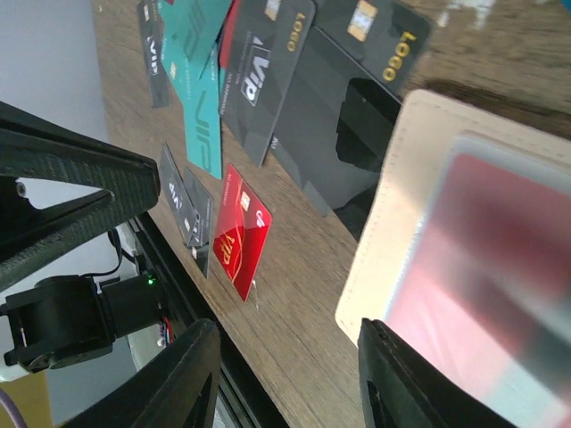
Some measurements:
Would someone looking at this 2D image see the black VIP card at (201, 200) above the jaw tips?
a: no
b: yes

b

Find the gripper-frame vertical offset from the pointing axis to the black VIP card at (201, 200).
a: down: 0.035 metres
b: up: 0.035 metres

a

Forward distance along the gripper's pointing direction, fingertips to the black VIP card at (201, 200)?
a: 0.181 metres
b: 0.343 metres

a

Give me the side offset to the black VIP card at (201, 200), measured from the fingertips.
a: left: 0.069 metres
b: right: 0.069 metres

a

